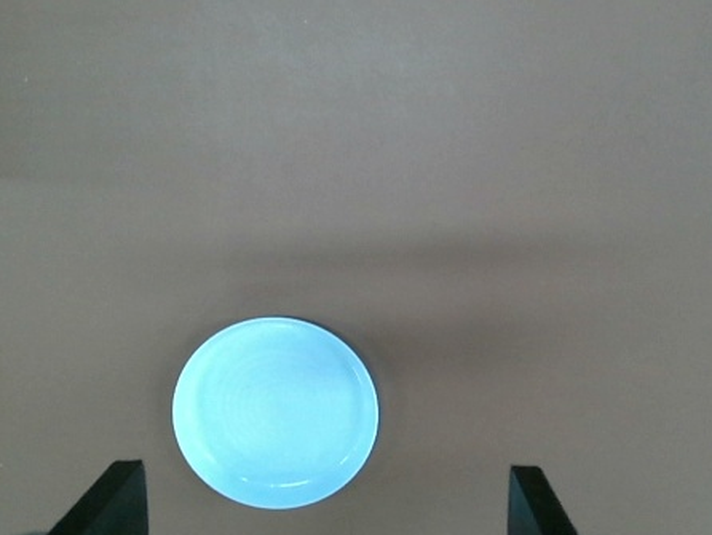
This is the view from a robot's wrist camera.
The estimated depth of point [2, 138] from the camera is 21.1 in.
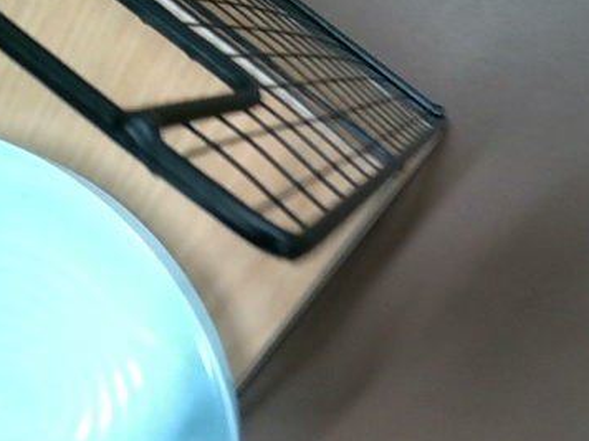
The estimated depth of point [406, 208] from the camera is 13.4 in.
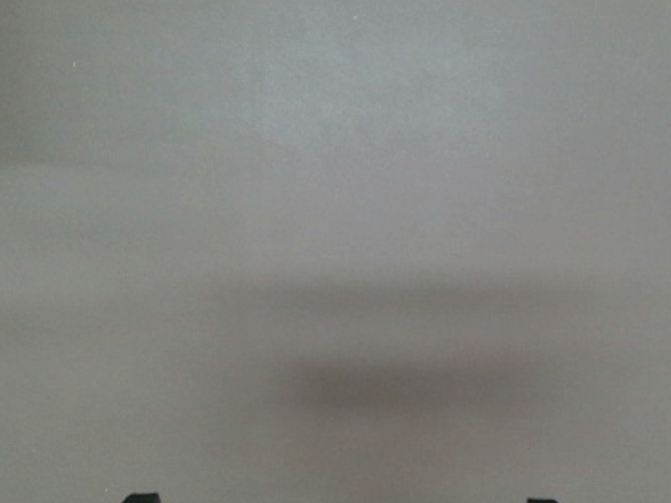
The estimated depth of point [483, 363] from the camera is 22.3 in.
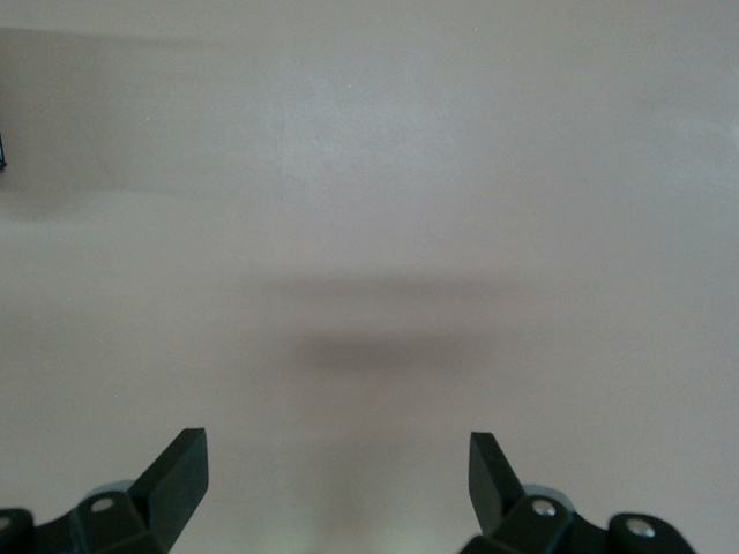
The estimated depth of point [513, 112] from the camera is 21.1 in.
